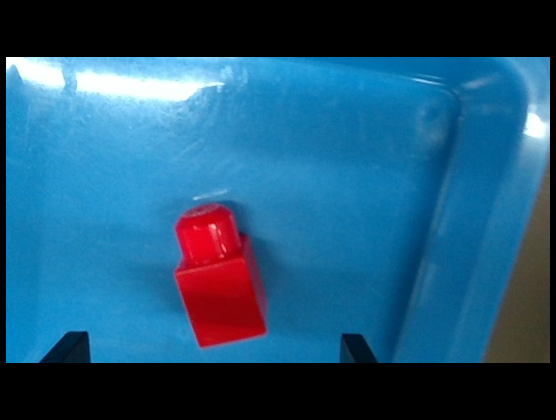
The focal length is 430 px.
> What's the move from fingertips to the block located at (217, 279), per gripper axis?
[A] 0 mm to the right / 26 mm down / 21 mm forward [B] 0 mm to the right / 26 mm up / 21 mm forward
[B]
